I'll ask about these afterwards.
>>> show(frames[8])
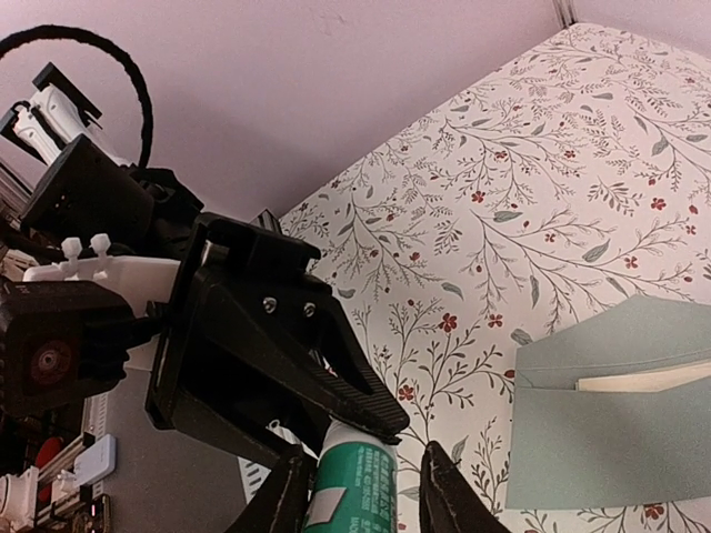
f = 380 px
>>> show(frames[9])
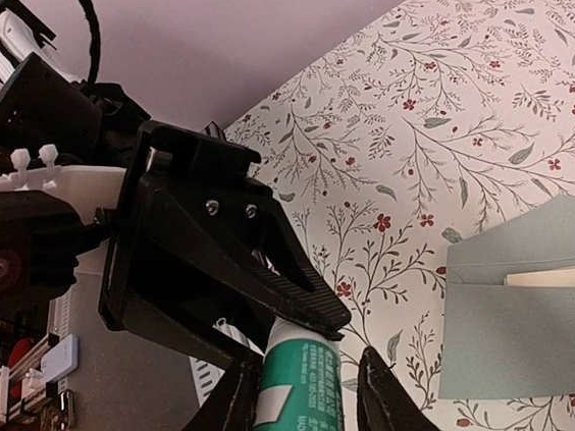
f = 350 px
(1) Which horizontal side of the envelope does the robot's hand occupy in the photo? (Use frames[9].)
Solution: left
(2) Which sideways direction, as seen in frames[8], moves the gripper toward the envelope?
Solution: right
